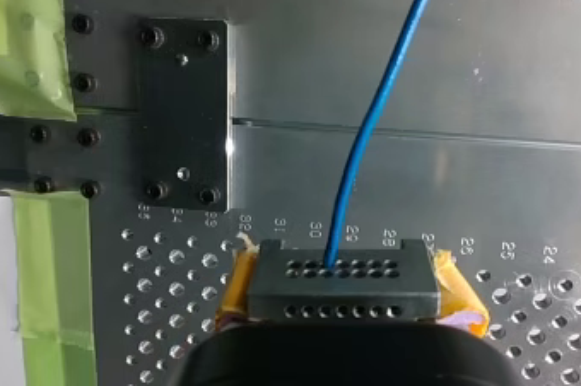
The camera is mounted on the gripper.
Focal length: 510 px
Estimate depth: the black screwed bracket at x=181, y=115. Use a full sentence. From the viewpoint of this photo, the black screwed bracket at x=181, y=115 is 27.3 centimetres away.
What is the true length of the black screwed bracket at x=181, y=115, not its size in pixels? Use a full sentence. The estimated length of the black screwed bracket at x=181, y=115 is 9.7 centimetres.
